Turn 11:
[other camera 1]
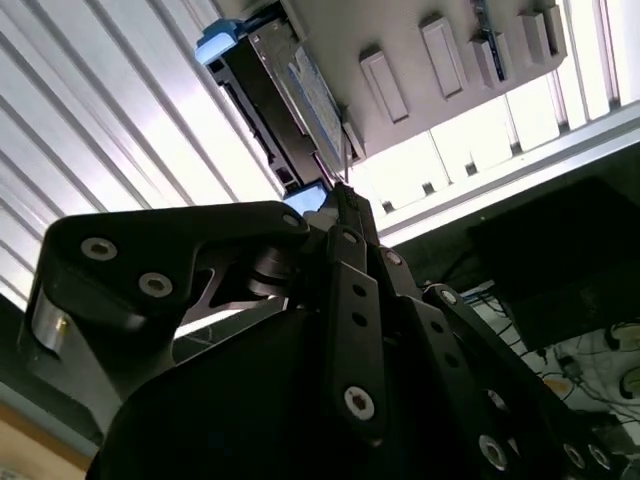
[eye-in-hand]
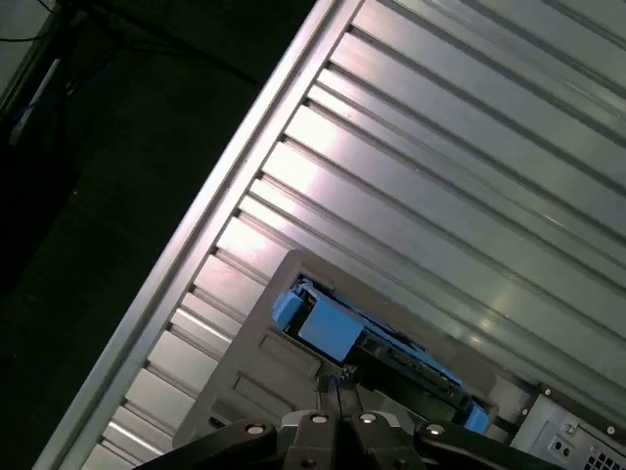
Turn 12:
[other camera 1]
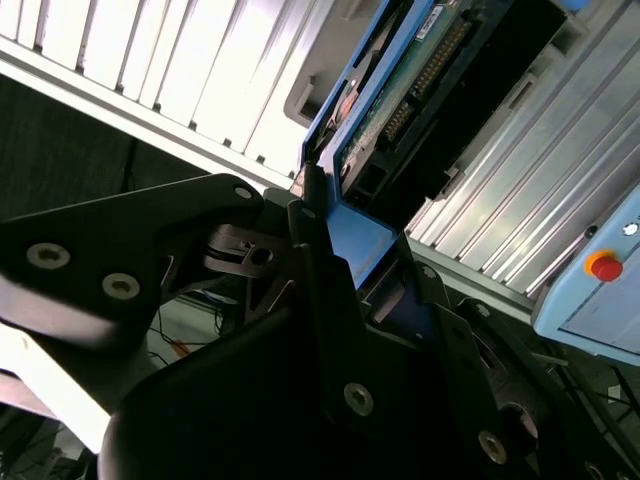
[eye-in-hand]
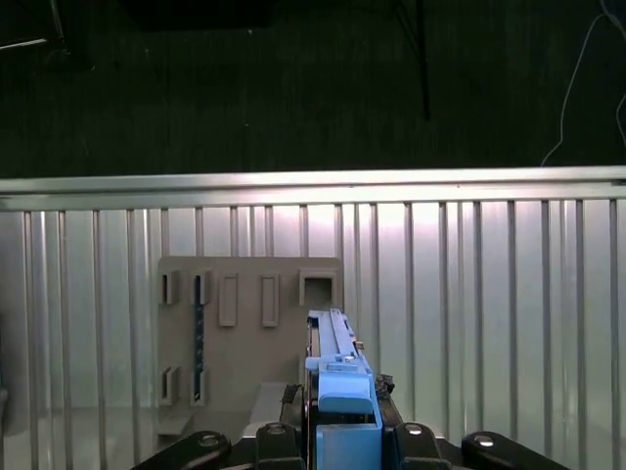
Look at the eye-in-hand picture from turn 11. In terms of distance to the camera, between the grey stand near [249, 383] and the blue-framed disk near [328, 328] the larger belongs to the grey stand.
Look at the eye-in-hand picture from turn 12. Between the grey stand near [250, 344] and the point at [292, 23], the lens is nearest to the grey stand near [250, 344].
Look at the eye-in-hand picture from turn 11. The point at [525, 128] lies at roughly thirty-five centimetres from the camera.
